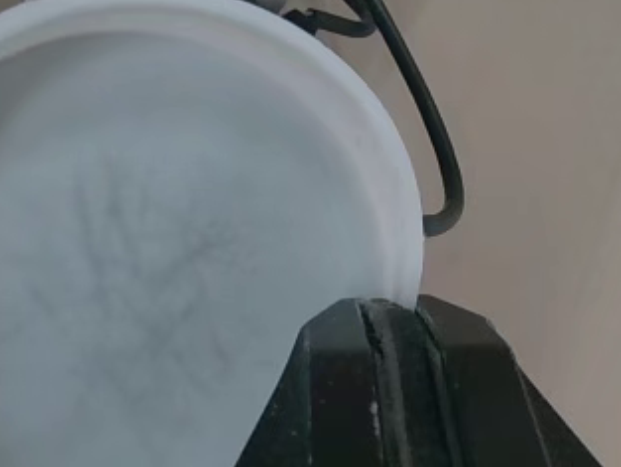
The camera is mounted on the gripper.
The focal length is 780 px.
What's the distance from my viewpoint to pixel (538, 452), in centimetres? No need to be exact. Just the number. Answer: 6
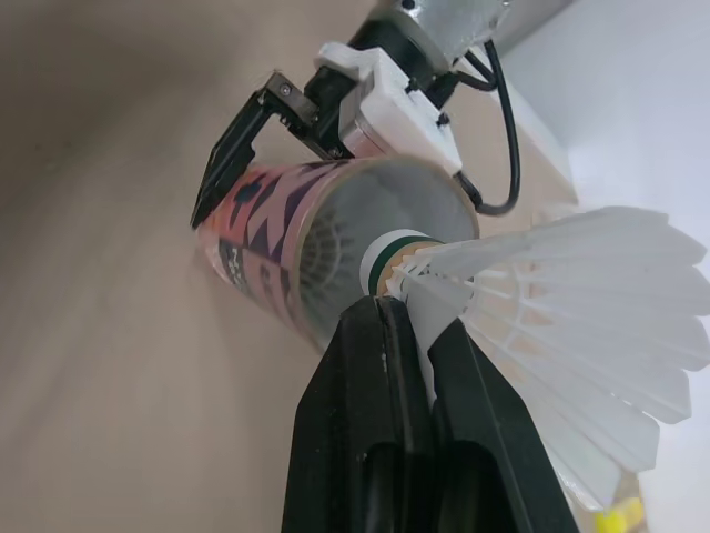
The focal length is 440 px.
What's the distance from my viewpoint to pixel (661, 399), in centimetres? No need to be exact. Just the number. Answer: 10
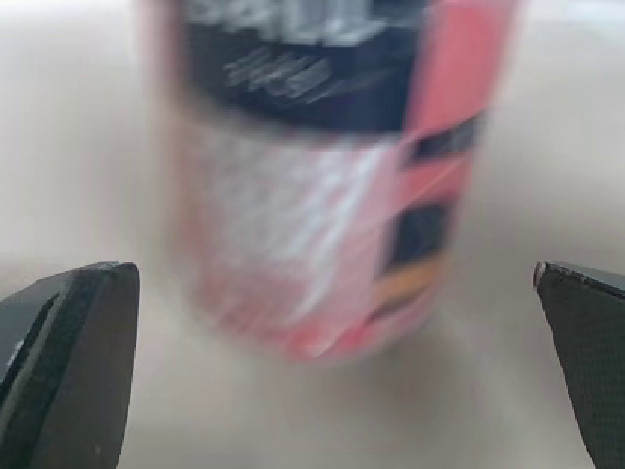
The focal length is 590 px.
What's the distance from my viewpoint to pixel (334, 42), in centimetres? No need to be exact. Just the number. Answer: 8
